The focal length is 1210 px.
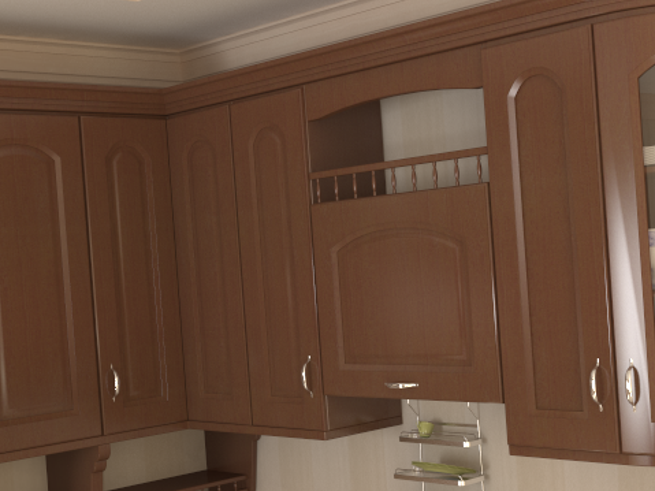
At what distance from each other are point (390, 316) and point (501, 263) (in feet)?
1.25

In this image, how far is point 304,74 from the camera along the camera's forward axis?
3.20 meters

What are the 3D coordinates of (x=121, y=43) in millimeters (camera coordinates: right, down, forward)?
(-652, -638, 3846)

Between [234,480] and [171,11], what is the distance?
58.4 inches

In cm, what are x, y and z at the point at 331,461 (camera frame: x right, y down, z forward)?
(1, 65, 365)

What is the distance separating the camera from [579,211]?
103 inches

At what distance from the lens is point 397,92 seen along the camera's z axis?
2.99 meters

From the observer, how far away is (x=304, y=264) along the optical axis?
3.24m

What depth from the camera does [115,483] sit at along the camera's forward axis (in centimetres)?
381

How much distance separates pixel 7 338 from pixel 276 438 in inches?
38.3

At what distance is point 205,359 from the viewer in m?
3.59

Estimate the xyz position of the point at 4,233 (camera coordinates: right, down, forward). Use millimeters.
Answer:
(-872, -33, 3275)

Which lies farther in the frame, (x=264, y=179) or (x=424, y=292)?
(x=264, y=179)

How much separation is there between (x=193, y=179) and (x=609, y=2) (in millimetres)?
1474

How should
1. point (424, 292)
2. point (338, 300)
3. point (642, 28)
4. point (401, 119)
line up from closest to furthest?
point (642, 28) < point (424, 292) < point (338, 300) < point (401, 119)

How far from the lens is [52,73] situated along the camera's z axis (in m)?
3.73

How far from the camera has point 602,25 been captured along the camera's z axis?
2550 mm

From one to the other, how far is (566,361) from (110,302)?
1.42 metres

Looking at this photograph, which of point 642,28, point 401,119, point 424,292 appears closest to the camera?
point 642,28

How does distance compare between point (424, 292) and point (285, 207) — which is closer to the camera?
point (424, 292)

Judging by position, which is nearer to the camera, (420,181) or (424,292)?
(424,292)

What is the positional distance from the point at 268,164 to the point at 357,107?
0.97ft

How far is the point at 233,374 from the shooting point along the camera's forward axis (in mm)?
3486
